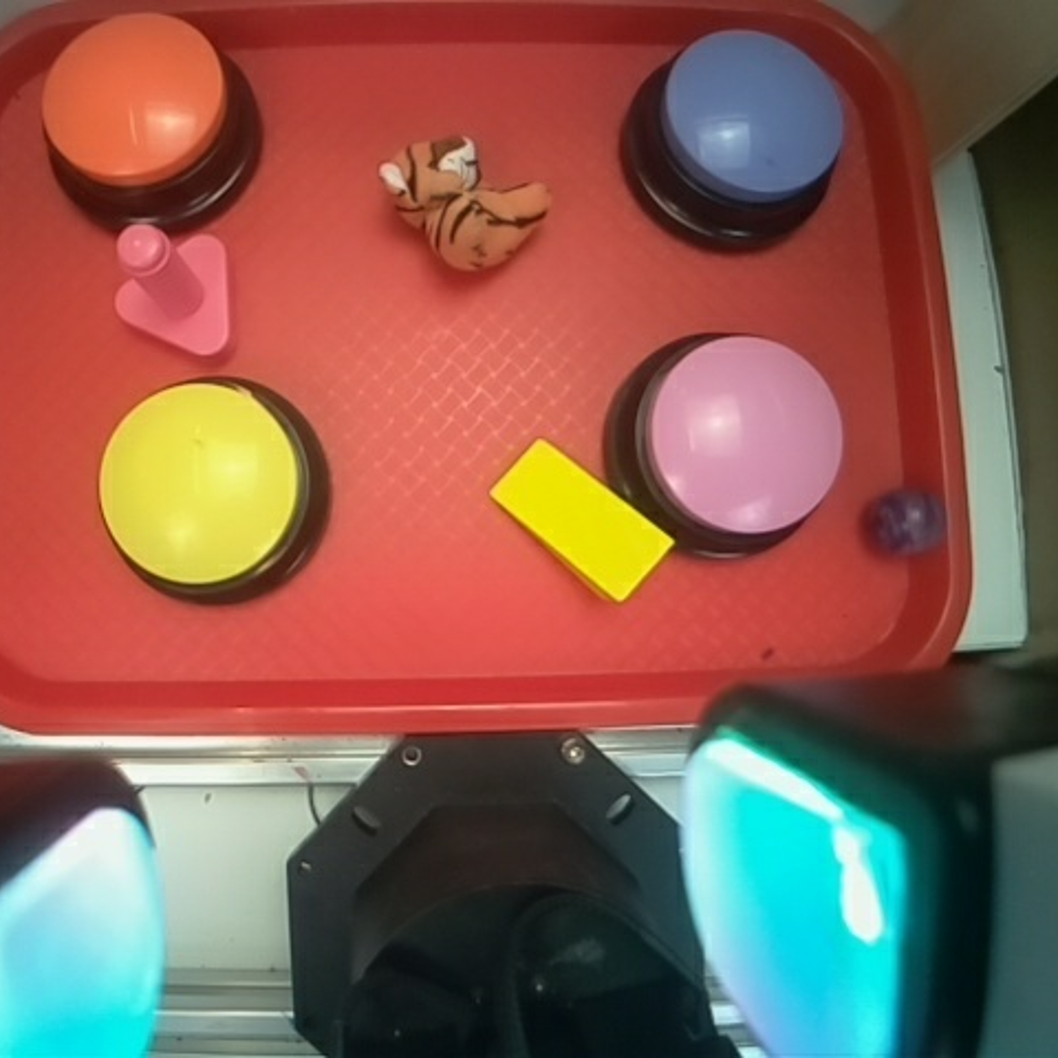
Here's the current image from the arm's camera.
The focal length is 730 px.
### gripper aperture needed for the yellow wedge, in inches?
Something like 1.2 inches.

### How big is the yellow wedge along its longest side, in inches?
Roughly 2.6 inches at its longest.

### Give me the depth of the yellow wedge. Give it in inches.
10.6 inches or so.

